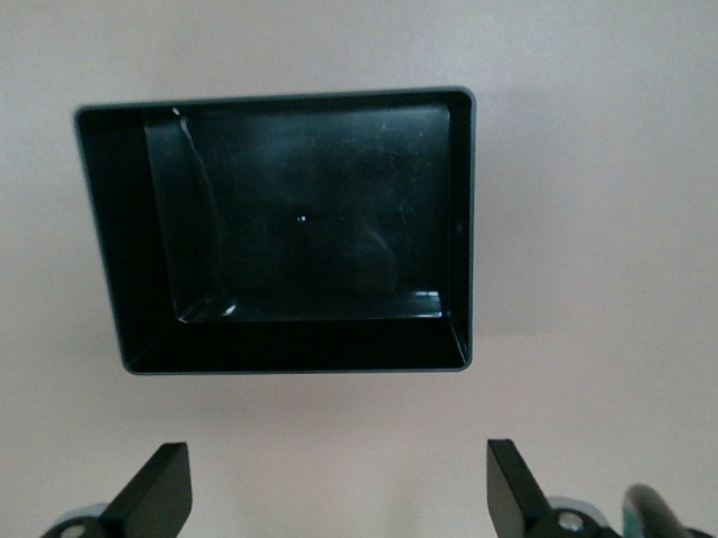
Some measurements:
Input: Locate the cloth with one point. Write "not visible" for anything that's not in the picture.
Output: not visible
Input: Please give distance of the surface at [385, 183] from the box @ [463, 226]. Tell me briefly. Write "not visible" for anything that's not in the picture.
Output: The segment joining the surface at [385, 183] and the box @ [463, 226] has a length of 0.10 metres.
